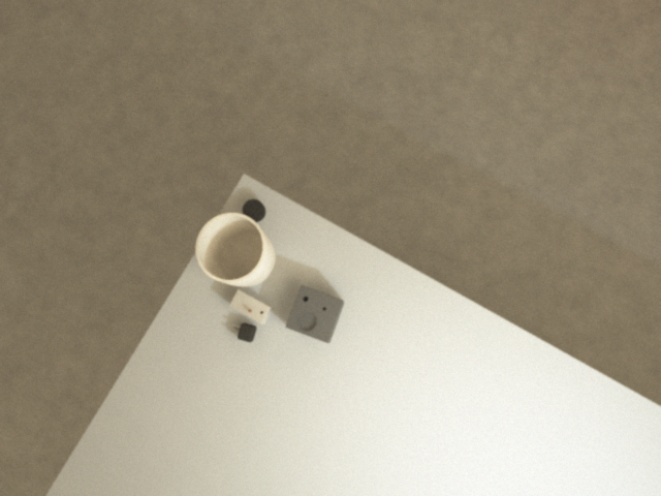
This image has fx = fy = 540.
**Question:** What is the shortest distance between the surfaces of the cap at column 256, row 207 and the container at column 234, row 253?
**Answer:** 14 millimetres

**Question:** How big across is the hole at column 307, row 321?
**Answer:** 34 millimetres

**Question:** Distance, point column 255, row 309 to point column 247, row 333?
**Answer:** 47 millimetres

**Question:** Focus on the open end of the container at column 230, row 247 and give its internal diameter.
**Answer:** 109 millimetres

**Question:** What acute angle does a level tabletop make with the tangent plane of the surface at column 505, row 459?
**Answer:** 0°

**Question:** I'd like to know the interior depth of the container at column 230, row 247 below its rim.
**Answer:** 122 millimetres

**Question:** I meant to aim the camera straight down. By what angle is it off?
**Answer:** 10°

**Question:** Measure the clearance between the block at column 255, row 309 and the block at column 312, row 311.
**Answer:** 42 millimetres

